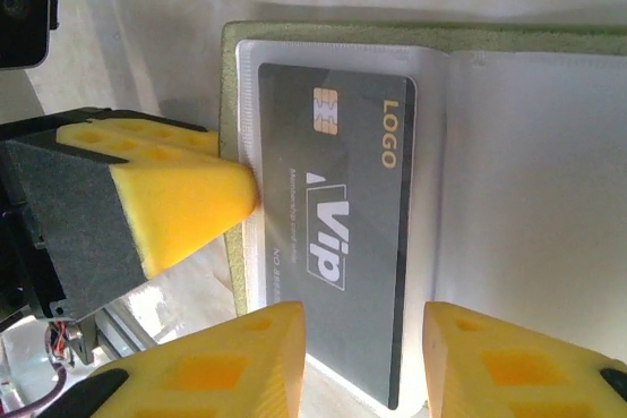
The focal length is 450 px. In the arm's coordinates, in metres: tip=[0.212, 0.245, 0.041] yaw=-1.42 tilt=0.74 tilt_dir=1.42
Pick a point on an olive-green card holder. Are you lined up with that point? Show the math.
Olive-green card holder: pixel (452, 39)
Going straight down, the gripper lands at: (420, 285)
Error right in the image: about 0.001 m
Error up in the image: about 0.058 m
Image right, in the arm's axes = (cos(yaw), sin(yaw)) = (cos(-1.42), sin(-1.42)) = (0.150, -0.989)
Image up, in the arm's axes = (-sin(yaw), cos(yaw)) = (0.989, 0.150)
Move = error right * image right + error up * image up = 0.001 * (0.150, -0.989) + 0.058 * (0.989, 0.150) = (0.058, 0.008) m
New position = tip + move = (0.212, 0.245) + (0.058, 0.008) = (0.270, 0.253) m
Length of the move = sqrt(0.058^2 + 0.008^2) = 0.059 m
Lined up (within 0.02 m)? 0.059 >= 0.02, so no
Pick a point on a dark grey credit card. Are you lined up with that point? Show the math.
Dark grey credit card: pixel (340, 220)
Going straight down, the gripper lands at: (420, 285)
Error right in the image: about -0.024 m
Error up in the image: about 0.012 m
Image right, in the arm's axes = (cos(yaw), sin(yaw)) = (cos(-1.42), sin(-1.42)) = (0.150, -0.989)
Image up, in the arm's axes = (-sin(yaw), cos(yaw)) = (0.989, 0.150)
Move = error right * image right + error up * image up = -0.024 * (0.150, -0.989) + 0.012 * (0.989, 0.150) = (0.008, 0.026) m
New position = tip + move = (0.212, 0.245) + (0.008, 0.026) = (0.220, 0.271) m
Length of the move = sqrt(0.008^2 + 0.026^2) = 0.027 m
Lined up (within 0.02 m)? 0.027 >= 0.02, so no
